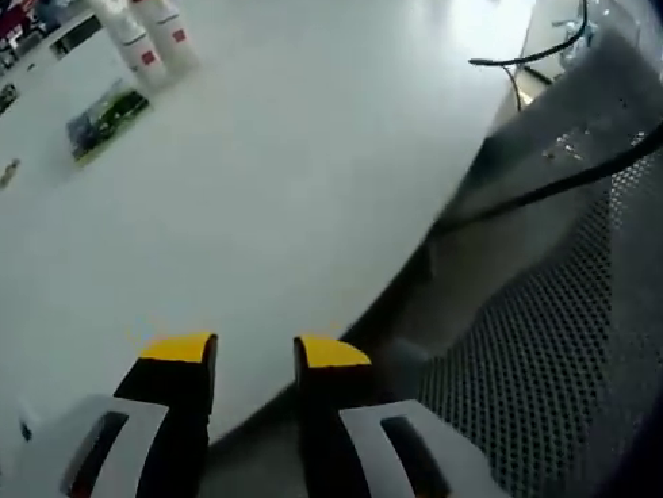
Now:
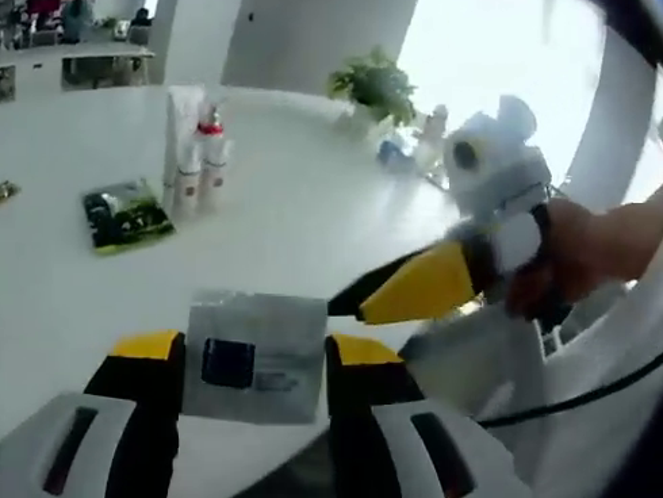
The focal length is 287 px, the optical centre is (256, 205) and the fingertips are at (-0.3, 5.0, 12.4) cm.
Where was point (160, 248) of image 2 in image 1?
[141, 125]
